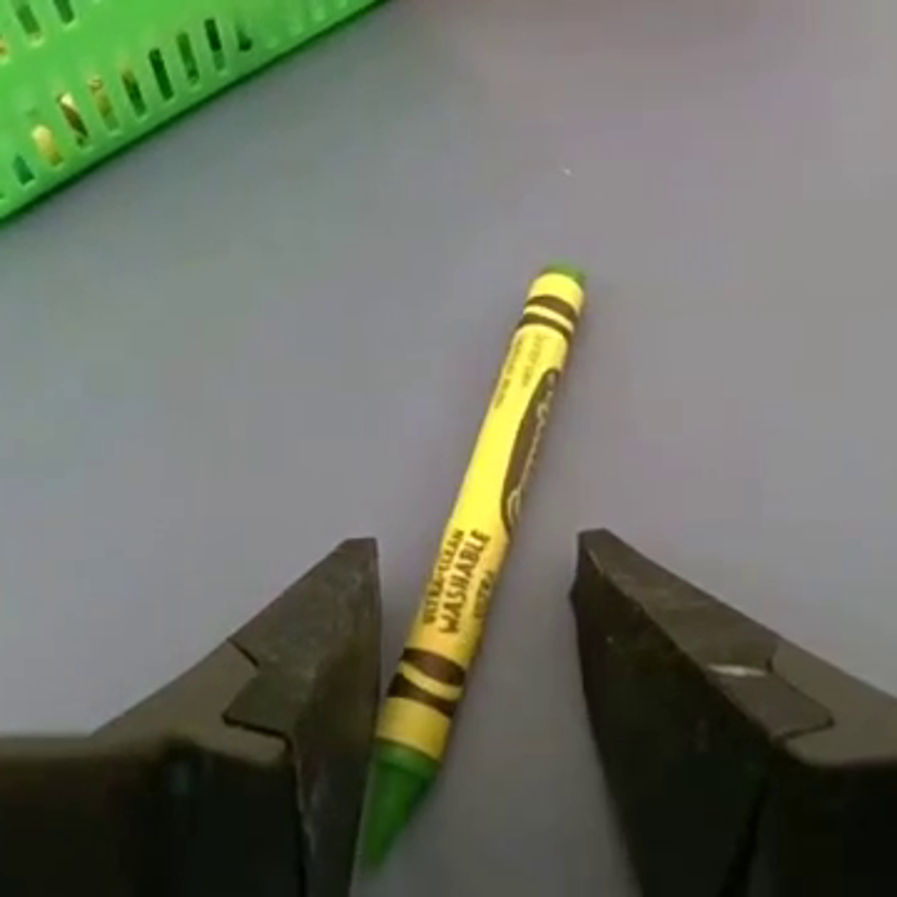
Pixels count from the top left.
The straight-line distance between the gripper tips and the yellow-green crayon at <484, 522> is 0.6 inches.
